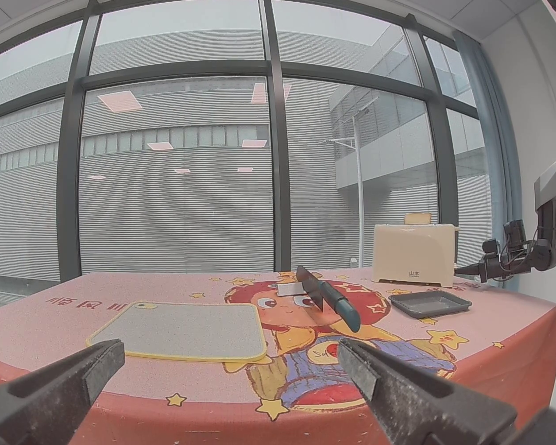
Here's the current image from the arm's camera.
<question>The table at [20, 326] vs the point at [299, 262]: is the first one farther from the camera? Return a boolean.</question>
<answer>False</answer>
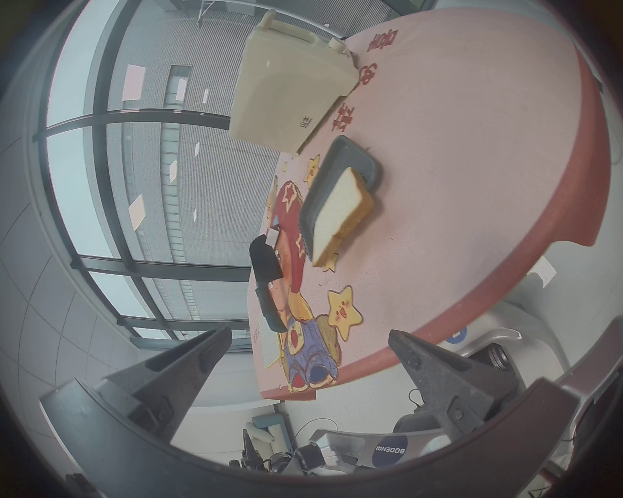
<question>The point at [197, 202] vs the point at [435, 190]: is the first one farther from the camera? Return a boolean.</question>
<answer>True</answer>
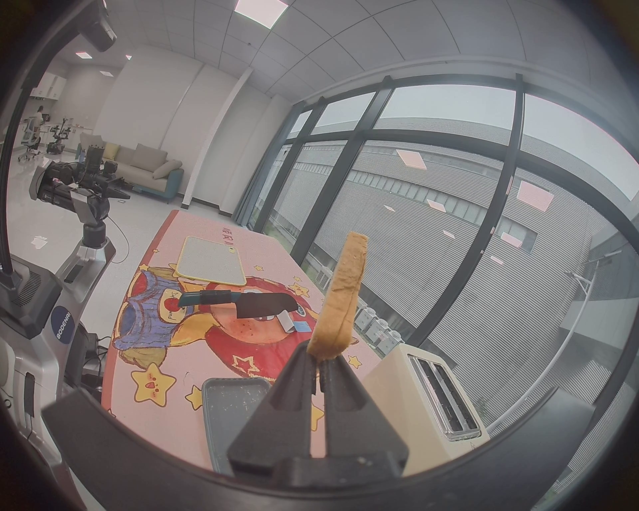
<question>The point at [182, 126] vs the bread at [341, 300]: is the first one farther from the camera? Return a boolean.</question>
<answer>True</answer>
